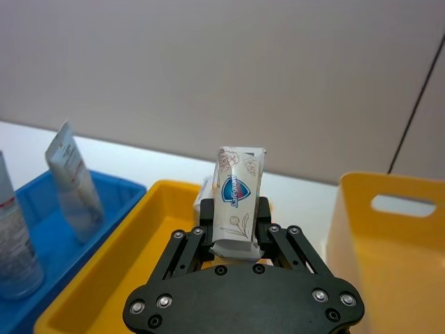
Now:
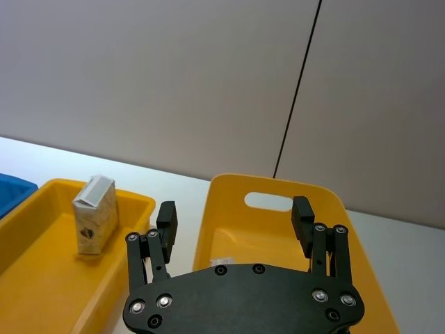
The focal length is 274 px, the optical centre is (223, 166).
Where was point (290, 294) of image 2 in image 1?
on the gripper
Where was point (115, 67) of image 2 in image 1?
[211, 60]
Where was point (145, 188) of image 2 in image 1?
hidden
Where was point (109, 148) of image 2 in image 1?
[198, 148]
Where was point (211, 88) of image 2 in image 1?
[320, 76]
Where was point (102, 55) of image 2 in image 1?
[198, 49]
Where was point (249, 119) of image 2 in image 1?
[362, 109]
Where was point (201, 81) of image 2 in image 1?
[309, 69]
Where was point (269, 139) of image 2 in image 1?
[385, 131]
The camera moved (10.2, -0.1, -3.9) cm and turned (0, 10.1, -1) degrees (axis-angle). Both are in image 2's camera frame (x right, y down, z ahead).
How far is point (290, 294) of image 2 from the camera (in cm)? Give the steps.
In image 1: it moves with the camera, so can't triangulate
Estimated depth ≈ 10.7 cm
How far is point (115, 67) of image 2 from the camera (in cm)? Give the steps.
In image 1: (211, 60)
Lens distortion: small
Without the rotation = (211, 60) rotated by (0, -10.1, 1) degrees = (164, 57)
Disparity in x = 164 − 115 = 49 px
Pixels from centre = 164 − 223 = -59 px
Depth = (focal length × move right − pixels from centre × move ahead) / disparity = (274 × 10.2 − (-59) × (-3.9)) / 49 = (2794.8 − 230.1) / 49 = 2564.7 / 49 = 52.3 cm
